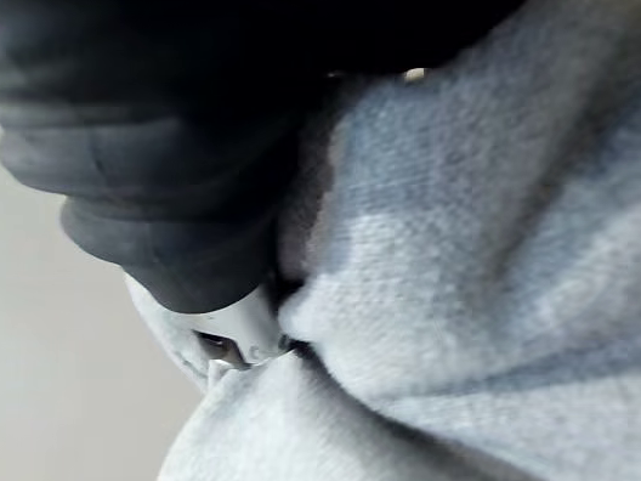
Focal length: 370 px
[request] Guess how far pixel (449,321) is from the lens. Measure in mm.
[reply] 52 mm.
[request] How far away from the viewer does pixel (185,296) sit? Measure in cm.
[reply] That's 7.2 cm.
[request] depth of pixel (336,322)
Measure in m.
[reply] The camera is 0.062 m from pixel (336,322).
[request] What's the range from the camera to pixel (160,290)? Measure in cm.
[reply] Estimated at 7.0 cm.
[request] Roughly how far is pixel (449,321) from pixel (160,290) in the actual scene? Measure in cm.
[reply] Around 5.2 cm, point to point.
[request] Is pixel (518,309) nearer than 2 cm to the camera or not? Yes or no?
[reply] no
